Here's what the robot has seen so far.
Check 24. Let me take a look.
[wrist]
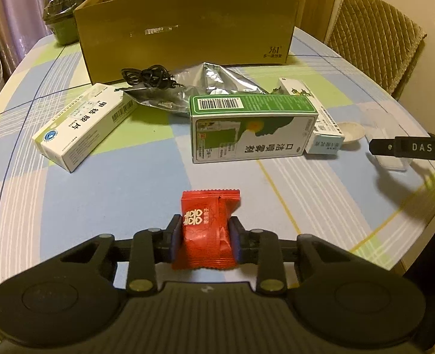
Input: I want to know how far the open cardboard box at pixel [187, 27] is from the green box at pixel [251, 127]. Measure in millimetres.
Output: Around 195 mm
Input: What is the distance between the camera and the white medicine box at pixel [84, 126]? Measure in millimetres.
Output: Around 201 mm
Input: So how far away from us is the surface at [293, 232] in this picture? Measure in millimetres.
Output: Around 178 mm
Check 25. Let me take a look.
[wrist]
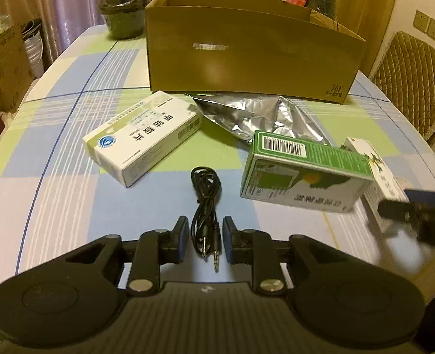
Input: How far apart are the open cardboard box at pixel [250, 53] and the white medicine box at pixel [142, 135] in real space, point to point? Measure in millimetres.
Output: Around 184 mm
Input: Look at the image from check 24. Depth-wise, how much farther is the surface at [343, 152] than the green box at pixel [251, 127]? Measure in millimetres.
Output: Around 49 mm
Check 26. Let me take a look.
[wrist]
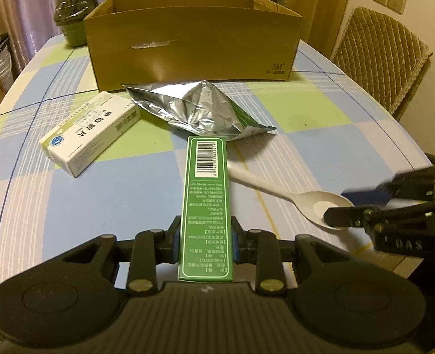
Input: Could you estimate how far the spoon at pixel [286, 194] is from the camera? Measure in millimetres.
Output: Around 225 mm
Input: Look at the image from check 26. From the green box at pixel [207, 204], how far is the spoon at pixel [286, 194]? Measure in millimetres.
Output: Around 118 mm
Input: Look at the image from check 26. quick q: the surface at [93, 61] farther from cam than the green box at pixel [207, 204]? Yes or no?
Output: Yes
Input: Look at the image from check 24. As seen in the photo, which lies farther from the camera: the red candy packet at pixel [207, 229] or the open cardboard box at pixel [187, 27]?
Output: The open cardboard box
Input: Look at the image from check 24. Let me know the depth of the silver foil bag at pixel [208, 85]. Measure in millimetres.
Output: Around 233 mm
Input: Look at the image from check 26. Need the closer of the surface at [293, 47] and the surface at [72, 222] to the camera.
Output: The surface at [72, 222]
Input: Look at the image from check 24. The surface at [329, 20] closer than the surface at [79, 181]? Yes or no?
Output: No
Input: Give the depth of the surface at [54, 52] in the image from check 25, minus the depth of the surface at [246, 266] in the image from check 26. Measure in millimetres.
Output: 881 mm
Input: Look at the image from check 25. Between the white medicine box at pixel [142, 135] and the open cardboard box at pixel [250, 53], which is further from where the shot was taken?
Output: The open cardboard box
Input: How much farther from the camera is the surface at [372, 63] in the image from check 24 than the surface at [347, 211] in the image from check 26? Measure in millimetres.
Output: 510 mm
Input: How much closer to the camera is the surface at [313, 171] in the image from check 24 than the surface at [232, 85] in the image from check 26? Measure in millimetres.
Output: 132 mm
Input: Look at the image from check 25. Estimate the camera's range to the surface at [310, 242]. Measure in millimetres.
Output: Around 90 mm
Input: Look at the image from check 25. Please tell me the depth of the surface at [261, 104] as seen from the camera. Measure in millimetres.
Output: Around 236 mm
